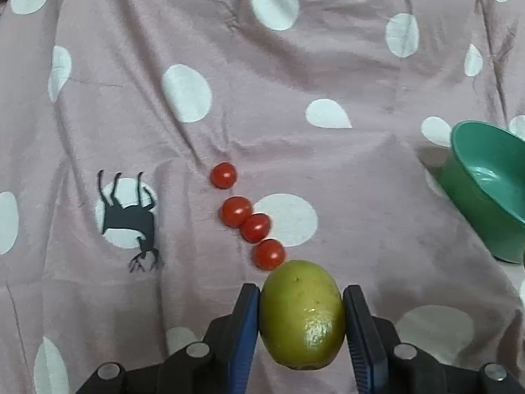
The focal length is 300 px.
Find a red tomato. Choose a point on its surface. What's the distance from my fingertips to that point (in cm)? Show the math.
Where the fingertips would meet: pixel (304, 296), depth: about 13.1 cm
Red tomato: pixel (269, 254), depth: about 25.8 cm
Ahead = object depth - fingertip depth = 25.8 - 13.1 = 12.7 cm
Right of the fingertips: about -3.0 cm
Down from the fingertips: about -0.3 cm
Straight-line distance = sqrt(ahead^2 + right^2 + down^2) = sqrt(12.7^2 + (-3.0)^2 + (-0.3)^2) = 13.1 cm
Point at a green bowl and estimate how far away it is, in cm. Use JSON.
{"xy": [511, 196], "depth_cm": 38.1}
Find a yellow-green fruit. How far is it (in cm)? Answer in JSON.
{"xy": [303, 319], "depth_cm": 10.1}
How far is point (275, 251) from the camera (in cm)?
25.9
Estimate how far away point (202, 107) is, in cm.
31.7
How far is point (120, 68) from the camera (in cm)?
26.7
